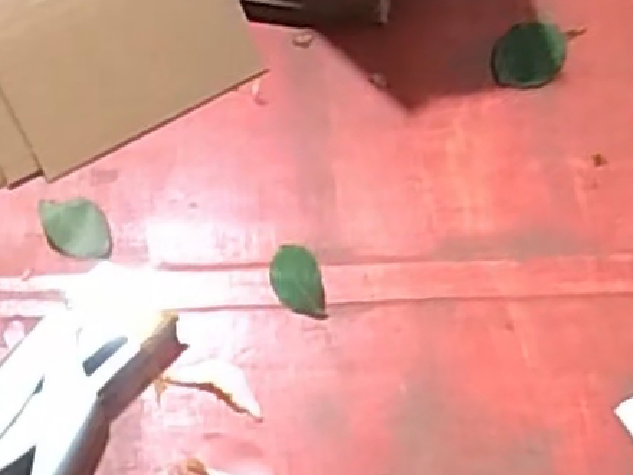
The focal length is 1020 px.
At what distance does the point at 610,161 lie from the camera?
559mm

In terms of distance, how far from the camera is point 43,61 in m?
0.523

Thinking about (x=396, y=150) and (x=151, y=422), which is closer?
(x=151, y=422)

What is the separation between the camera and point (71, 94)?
1.744 feet

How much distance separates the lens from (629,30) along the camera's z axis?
597 millimetres

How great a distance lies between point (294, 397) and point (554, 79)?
235 mm

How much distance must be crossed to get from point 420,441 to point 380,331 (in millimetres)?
58

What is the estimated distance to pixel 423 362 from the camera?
1.657 feet

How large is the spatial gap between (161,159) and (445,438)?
0.206m

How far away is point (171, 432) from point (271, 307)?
8.0cm

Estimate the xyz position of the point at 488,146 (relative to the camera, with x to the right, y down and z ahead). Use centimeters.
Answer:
(9.1, -4.9, 55.8)

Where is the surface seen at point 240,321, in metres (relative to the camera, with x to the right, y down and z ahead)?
(-0.037, 0.042, 0.504)

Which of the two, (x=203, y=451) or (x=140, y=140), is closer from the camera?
(x=203, y=451)

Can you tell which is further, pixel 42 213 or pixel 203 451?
pixel 42 213

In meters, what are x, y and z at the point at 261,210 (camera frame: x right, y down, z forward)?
(-0.029, -0.014, 0.534)

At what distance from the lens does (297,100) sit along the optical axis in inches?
22.42

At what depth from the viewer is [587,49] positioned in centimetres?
59.3

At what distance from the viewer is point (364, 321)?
0.511 m

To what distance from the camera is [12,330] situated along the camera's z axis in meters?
0.492

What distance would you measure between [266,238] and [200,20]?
0.425 ft

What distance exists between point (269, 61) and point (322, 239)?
0.116 metres
